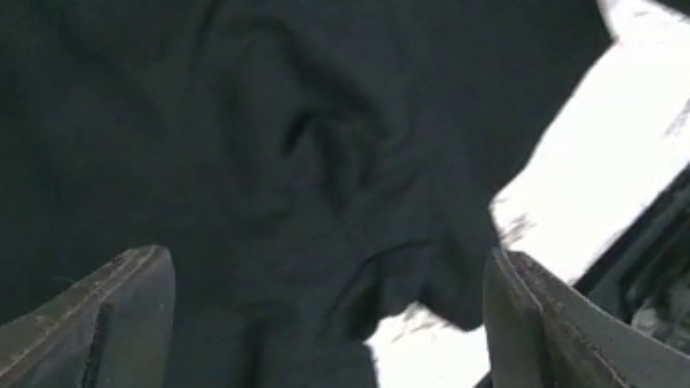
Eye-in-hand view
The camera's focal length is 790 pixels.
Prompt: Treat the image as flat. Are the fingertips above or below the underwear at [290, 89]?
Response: Below

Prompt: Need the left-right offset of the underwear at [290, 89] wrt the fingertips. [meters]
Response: Left by 0.017 meters

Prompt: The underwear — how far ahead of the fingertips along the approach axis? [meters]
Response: 0.107 meters

